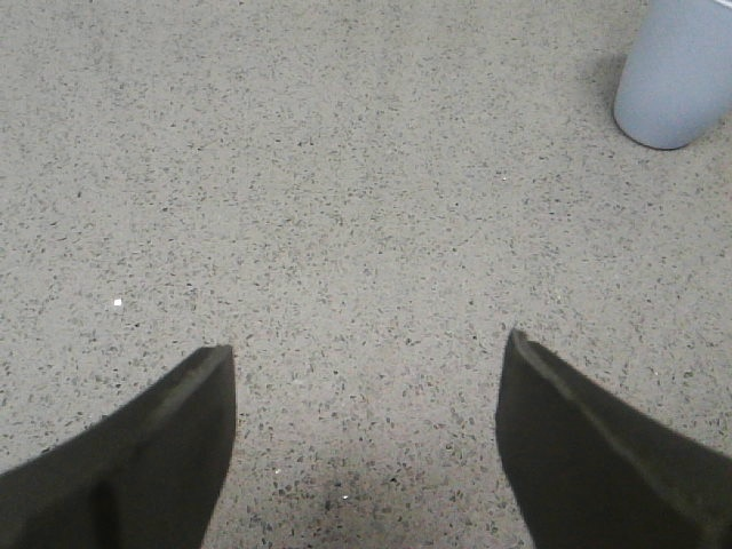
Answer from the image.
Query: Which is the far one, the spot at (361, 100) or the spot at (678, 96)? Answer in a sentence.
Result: It's the spot at (361, 100).
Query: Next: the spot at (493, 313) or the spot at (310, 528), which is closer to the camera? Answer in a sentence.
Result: I'd say the spot at (310, 528).
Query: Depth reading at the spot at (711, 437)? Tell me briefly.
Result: 0.258 m or so.
